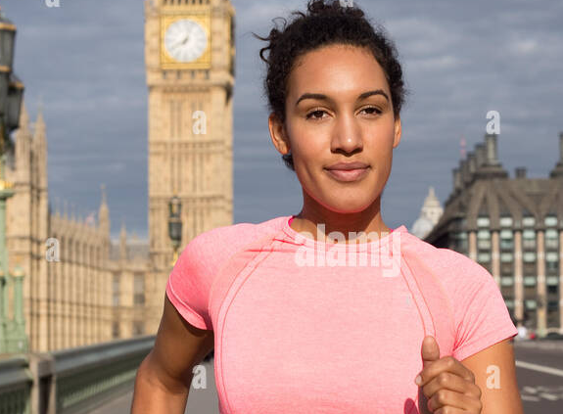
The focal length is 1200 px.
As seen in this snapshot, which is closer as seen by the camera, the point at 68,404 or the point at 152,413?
the point at 152,413

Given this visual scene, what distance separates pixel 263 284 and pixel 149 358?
1.53ft

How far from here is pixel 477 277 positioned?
2.30 m

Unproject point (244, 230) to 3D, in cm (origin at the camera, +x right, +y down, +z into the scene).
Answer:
(-7, 5, 243)

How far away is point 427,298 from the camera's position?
2.21 meters

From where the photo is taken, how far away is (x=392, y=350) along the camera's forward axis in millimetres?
2137

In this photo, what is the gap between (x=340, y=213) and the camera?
230cm

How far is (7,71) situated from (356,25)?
13.4 m

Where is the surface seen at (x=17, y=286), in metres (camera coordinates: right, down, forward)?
(-3.82, 1.15, 17.54)

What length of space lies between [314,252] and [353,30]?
48 centimetres

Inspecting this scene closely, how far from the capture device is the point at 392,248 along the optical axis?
229 centimetres

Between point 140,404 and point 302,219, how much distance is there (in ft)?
1.86

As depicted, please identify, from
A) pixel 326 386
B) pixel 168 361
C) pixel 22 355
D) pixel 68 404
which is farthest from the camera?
pixel 68 404

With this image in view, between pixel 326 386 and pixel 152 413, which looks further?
pixel 152 413

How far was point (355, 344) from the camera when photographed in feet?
7.01

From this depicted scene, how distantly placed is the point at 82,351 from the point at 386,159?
58.6 feet

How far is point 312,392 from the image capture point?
212cm

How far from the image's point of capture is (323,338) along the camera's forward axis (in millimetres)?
2146

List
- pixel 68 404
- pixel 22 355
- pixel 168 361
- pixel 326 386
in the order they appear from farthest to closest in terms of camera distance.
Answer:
pixel 68 404 → pixel 22 355 → pixel 168 361 → pixel 326 386

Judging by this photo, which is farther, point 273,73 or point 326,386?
point 273,73

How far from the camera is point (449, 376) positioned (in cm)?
192

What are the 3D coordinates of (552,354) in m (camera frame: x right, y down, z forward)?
(9.82, 5.33, 42.68)

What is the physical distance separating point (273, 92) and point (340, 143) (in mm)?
359
